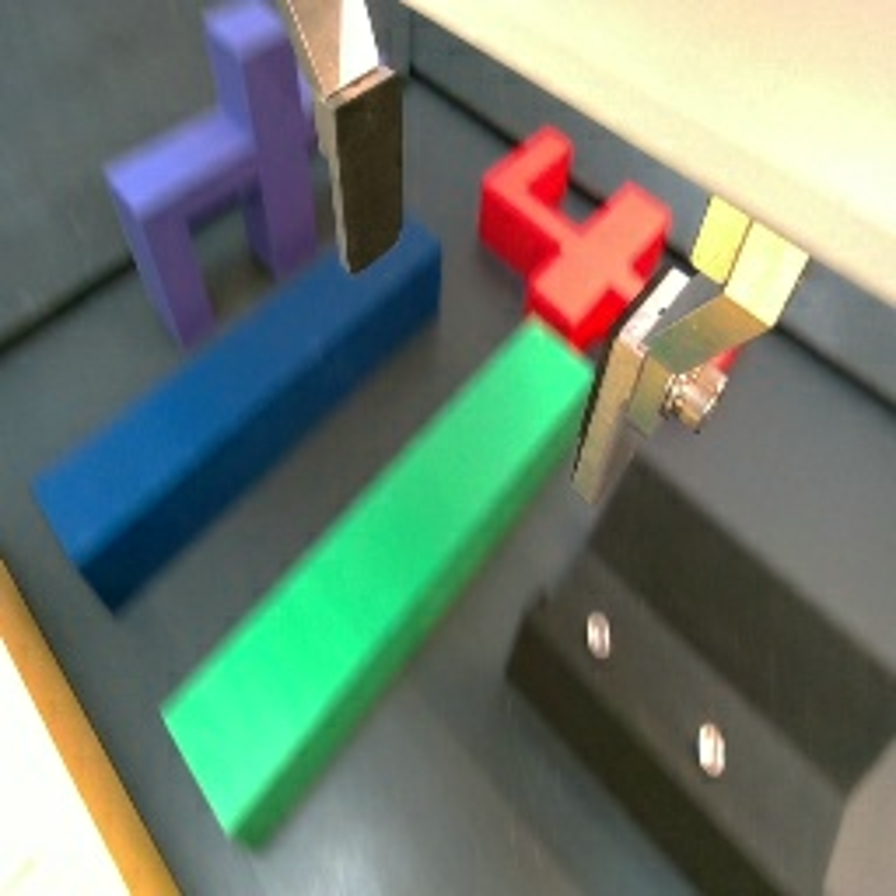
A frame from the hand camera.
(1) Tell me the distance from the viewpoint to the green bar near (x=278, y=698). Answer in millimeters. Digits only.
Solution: 182
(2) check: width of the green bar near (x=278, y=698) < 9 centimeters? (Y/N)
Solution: Y.
